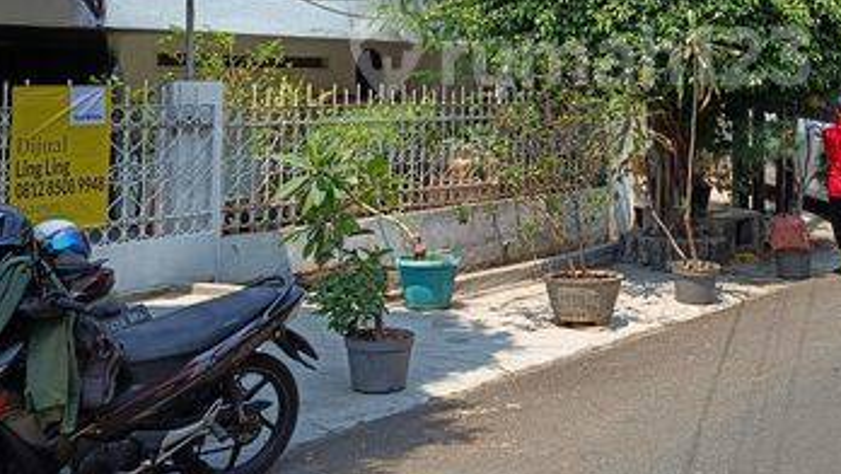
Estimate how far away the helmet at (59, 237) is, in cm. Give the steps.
Endpoints: (34, 236), (87, 236)
Actual span ≈ 21.6 cm
Span in the image = 87 − 34 = 53 px
Focal length ≈ 1230 px
Distance = focal length × actual span ÷ span in the image = 1230 × 21.6 ÷ 53 = 501.3 cm
